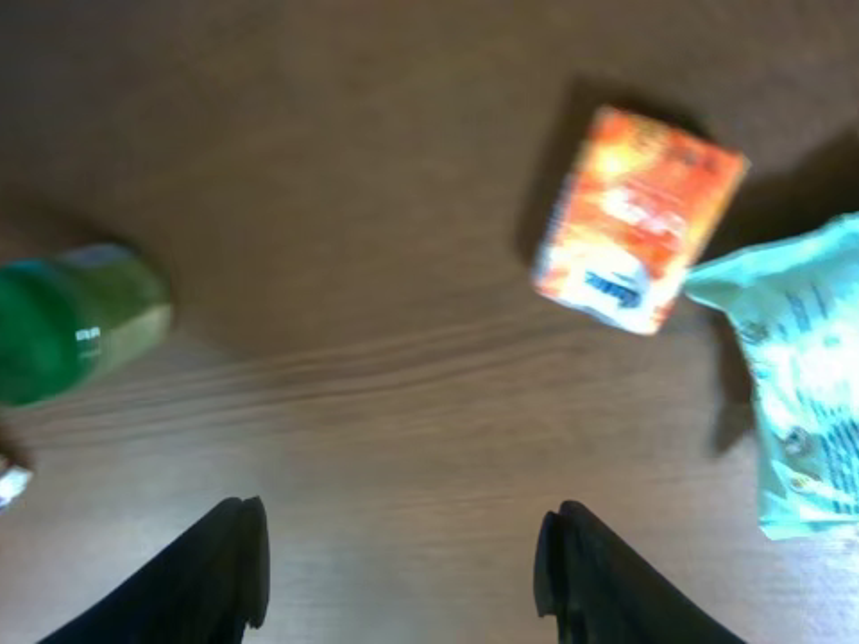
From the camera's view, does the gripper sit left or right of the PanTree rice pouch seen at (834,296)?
left
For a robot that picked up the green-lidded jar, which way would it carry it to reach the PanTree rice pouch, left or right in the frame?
right
